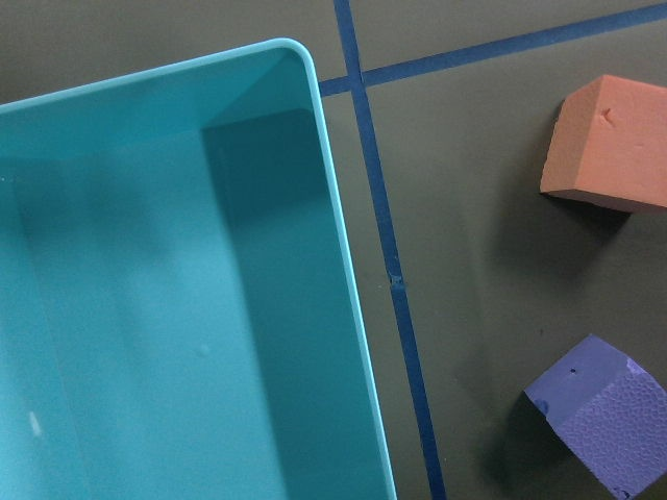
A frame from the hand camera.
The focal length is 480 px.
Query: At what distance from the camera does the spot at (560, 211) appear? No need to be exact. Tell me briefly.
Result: Close to 318 millimeters.
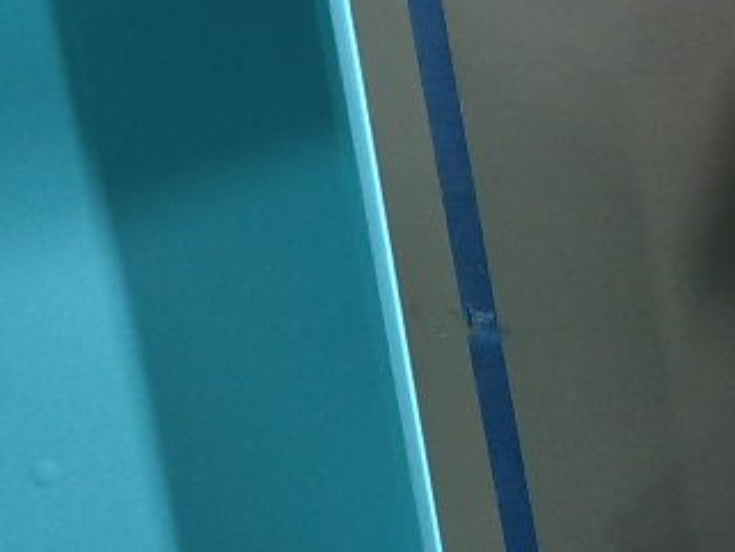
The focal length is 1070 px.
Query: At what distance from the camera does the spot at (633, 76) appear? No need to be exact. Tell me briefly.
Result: Close to 315 millimeters.
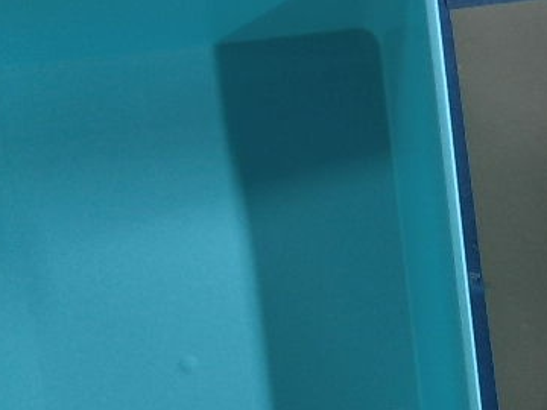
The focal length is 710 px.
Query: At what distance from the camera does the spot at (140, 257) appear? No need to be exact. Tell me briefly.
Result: Close to 350 millimeters.
